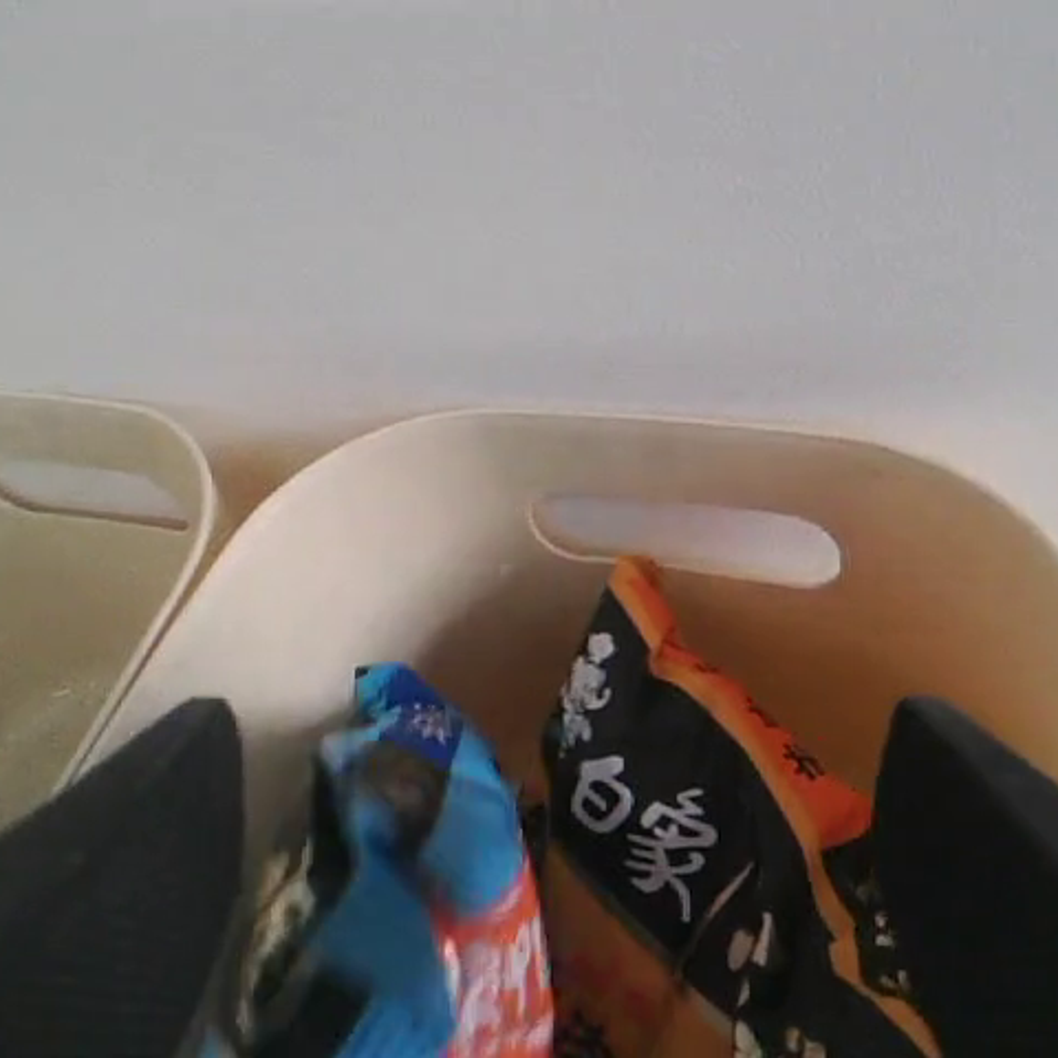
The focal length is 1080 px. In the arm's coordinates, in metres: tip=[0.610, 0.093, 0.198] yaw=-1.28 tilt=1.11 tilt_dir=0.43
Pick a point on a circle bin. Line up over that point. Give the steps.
Circle bin: at (402, 549)
Spot straight below the gripper: (683, 1005)
Error right in the picture ≈ -0.059 m
Error up in the picture ≈ 0.105 m
Picture right, in the arm's axes = (cos(yaw), sin(yaw)) = (cos(-1.28), sin(-1.28)) = (0.287, -0.958)
Picture up, in the arm's axes = (-sin(yaw), cos(yaw)) = (0.958, 0.287)
Move = error right × picture right + error up × picture up = -0.059 × (0.287, -0.958) + 0.105 × (0.958, 0.287) = (0.084, 0.087) m
New position = tip + move = (0.610, 0.093) + (0.084, 0.087) = (0.694, 0.180) m
Length of the move = √(0.084² + 0.087²) = 0.121 m
Already lined up (within 0.02 m)? 0.121 ≥ 0.02, so no
